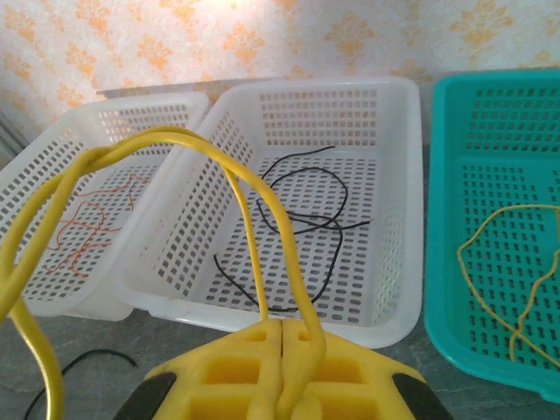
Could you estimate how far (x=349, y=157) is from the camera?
495 millimetres

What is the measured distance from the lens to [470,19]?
0.372 metres

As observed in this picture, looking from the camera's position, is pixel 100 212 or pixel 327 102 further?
pixel 100 212

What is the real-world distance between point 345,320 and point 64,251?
397 millimetres

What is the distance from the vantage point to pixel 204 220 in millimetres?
412

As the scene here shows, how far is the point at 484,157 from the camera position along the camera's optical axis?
1.459 feet

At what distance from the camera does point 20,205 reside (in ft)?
1.526

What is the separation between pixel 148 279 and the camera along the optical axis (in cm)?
33.0

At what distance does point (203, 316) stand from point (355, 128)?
33.6 centimetres

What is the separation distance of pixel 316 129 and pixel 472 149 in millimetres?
210

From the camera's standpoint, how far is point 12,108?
2.212ft

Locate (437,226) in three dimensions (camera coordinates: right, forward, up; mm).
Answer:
(123, 272, -15)

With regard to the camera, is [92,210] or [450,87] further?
[92,210]

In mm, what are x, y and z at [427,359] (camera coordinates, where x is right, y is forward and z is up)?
(129, 305, -136)

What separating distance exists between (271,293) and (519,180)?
32.8 centimetres

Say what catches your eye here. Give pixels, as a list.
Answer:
- thin yellow strand [461,257]
- reddish-brown cable [87,219]

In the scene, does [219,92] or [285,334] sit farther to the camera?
[219,92]

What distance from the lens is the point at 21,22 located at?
52.0 centimetres
